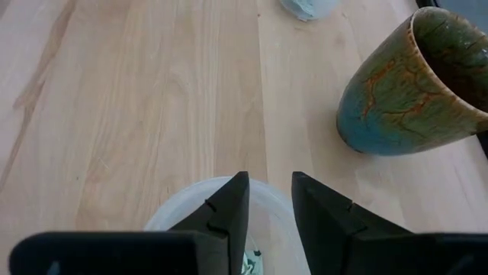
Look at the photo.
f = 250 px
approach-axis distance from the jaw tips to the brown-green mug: 7 centimeters
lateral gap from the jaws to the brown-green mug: Right 11 centimeters
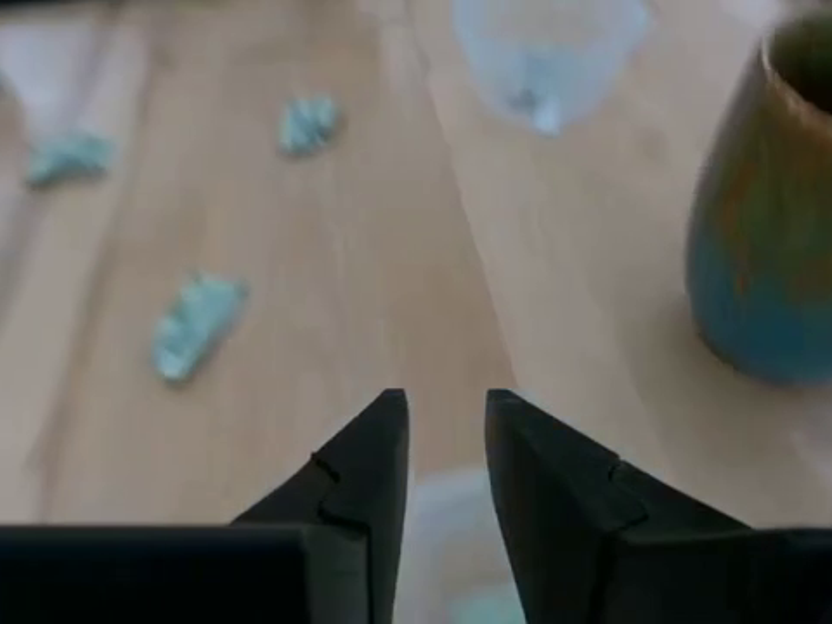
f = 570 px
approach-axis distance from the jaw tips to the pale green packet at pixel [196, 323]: 14 centimeters
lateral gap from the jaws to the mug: Right 11 centimeters
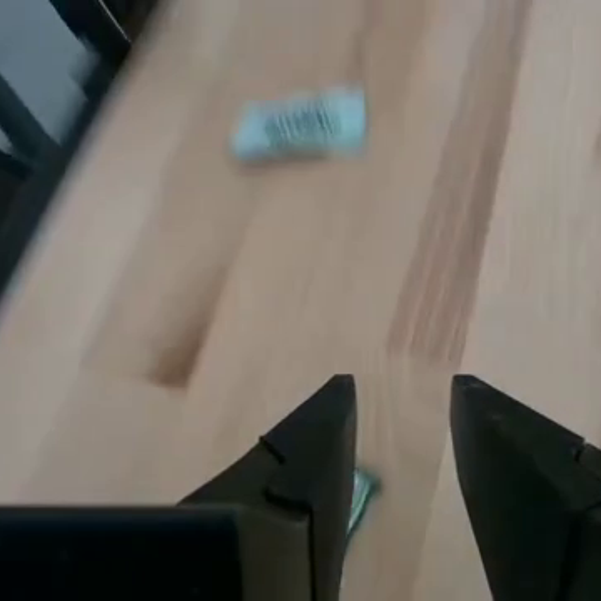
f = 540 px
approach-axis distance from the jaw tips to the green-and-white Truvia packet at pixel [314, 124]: 16 centimeters
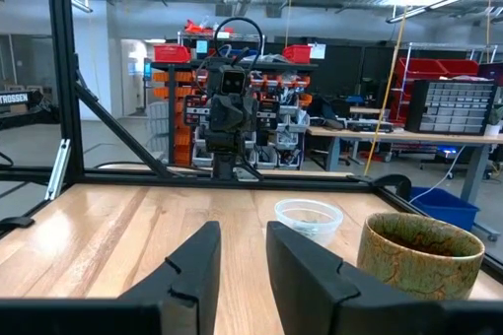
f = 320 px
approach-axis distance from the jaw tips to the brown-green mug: 14 centimeters
